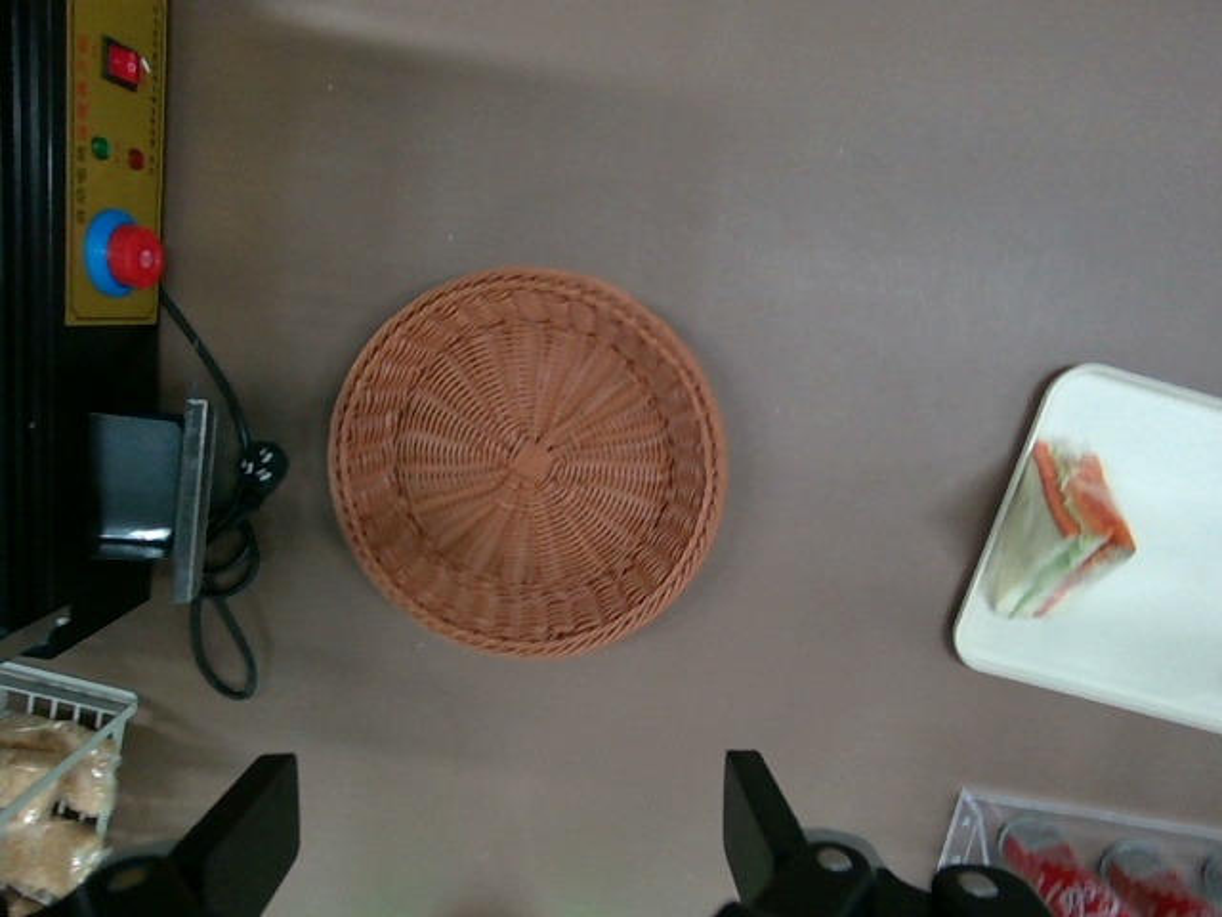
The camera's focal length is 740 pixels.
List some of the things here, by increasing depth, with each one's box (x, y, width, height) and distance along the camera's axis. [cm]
black machine: [0, 0, 164, 657]; 45.5 cm
wrapped sandwich: [985, 441, 151, 178]; 52.4 cm
round brown wicker basket: [328, 269, 398, 388]; 58.4 cm
plastic-wrapped bread: [0, 713, 120, 105]; 59.7 cm
plastic-wrapped bread: [0, 818, 107, 82]; 60.7 cm
white wire basket: [0, 663, 137, 174]; 61.9 cm
white rectangular tray: [955, 365, 267, 367]; 62.9 cm

